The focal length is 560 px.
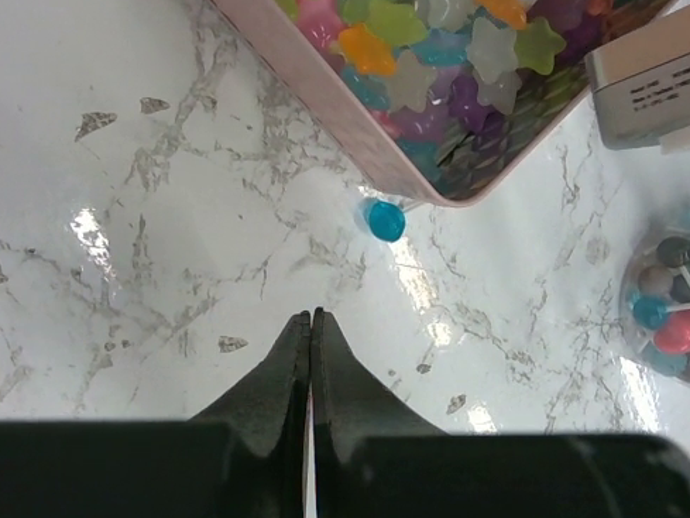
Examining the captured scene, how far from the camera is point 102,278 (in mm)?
189

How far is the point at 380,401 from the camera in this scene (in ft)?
0.287

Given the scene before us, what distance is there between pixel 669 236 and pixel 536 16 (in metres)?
0.120

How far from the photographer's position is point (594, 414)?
0.273 m

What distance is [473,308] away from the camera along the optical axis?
239 millimetres

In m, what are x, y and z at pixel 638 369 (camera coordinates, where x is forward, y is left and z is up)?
(0.276, -0.143, -0.054)

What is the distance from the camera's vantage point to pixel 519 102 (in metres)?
0.209

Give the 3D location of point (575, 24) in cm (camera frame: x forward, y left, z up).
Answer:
(20.7, -8.5, 8.7)

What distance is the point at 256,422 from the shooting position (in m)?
0.077

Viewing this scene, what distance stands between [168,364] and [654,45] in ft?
0.578

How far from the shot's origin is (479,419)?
0.827 ft

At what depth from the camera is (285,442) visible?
68 mm

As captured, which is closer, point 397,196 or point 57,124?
point 57,124

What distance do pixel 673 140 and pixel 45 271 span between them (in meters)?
0.184

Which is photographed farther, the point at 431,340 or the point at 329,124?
the point at 431,340

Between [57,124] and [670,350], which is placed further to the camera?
[670,350]

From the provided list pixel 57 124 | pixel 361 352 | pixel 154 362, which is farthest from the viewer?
pixel 361 352

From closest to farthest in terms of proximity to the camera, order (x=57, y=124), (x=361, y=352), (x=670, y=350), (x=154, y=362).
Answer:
(x=57, y=124) → (x=154, y=362) → (x=361, y=352) → (x=670, y=350)

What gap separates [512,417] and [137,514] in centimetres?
25.1

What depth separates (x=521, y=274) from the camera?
24.3cm

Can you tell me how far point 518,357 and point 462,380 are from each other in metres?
0.029

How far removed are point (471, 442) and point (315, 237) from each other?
17.8 cm

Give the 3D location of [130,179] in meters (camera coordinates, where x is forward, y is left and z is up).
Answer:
(0.185, 0.073, 0.027)
